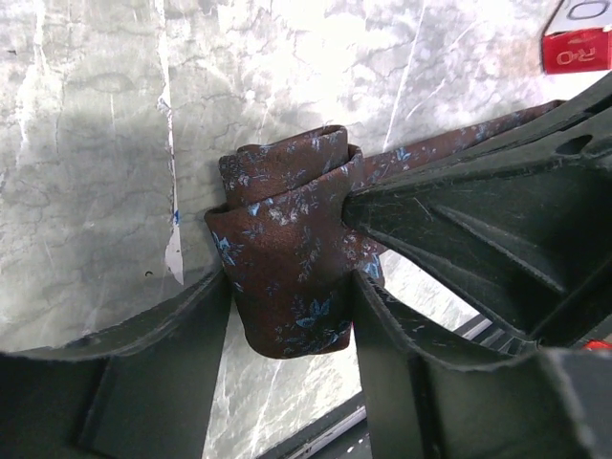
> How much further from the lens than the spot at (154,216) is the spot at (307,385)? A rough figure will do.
Measured from the camera, the spot at (307,385) sits behind the spot at (154,216) by 7 centimeters.
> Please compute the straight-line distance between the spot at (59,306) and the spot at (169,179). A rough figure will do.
Measured point to point, the spot at (59,306) and the spot at (169,179) are 5 centimeters apart.
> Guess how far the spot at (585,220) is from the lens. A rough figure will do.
The distance between the lens and the spot at (585,220) is 11 centimeters.
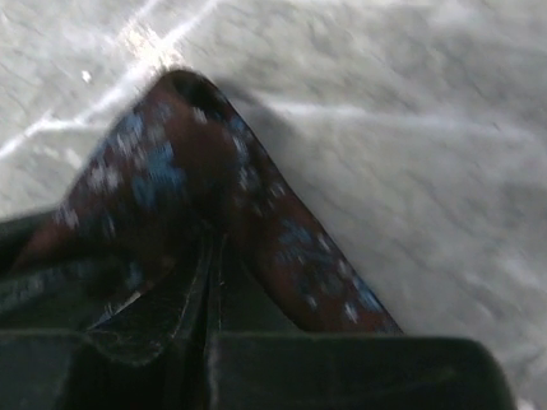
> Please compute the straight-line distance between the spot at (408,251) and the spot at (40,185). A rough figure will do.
Measured point to point, the spot at (408,251) and the spot at (40,185) are 13 centimeters apart.
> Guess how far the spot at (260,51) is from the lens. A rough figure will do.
The distance between the lens and the spot at (260,51) is 14 centimeters.
